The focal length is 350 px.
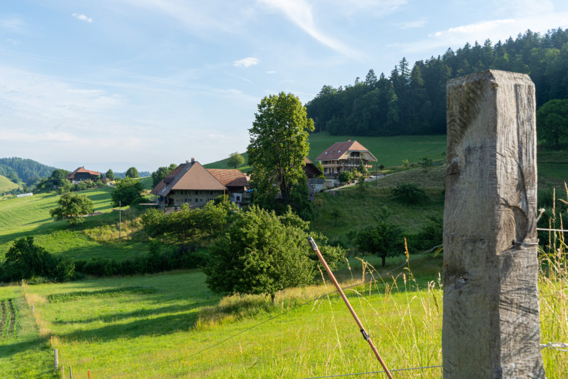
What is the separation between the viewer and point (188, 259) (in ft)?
116

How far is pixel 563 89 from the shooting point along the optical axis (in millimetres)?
72750

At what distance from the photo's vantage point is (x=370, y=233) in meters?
25.0

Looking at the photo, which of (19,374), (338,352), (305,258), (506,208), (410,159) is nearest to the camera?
(506,208)

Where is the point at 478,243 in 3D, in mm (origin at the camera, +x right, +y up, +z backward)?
(837, -233, -1514)

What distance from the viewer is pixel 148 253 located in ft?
121

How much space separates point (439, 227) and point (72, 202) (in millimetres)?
44326

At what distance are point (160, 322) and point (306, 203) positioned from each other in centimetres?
1794

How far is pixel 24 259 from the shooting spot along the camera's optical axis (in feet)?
109

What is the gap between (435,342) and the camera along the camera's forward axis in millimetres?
3516

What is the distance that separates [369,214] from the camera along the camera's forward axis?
1571 inches

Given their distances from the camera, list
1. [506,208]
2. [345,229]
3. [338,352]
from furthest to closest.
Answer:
[345,229]
[338,352]
[506,208]

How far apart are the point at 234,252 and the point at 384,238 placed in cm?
1256

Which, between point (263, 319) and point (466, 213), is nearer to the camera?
point (466, 213)

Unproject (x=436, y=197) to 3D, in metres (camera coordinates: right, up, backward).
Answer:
(19.28, -0.98, -44.47)

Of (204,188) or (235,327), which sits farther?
(204,188)

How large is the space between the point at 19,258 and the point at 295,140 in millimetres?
28393

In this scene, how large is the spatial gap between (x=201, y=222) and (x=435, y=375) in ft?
124

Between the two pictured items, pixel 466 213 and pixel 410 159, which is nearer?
pixel 466 213

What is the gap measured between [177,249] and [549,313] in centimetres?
3615

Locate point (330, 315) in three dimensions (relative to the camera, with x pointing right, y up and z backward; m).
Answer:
(1.64, -4.42, -12.37)

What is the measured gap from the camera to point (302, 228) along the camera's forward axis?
23844 millimetres

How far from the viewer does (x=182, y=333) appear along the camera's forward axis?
1391 cm
